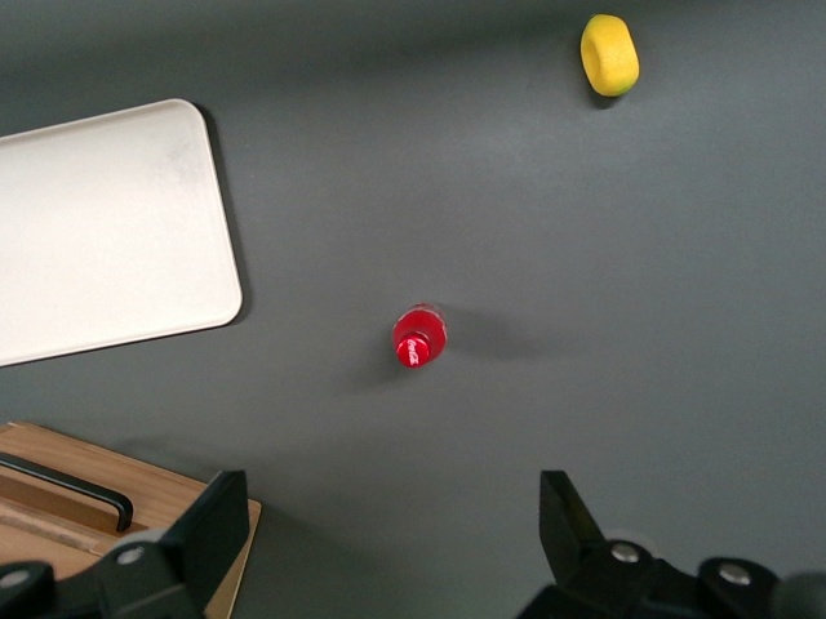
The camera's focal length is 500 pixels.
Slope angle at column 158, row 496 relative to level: 88°
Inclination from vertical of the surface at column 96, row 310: 89°
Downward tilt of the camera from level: 83°
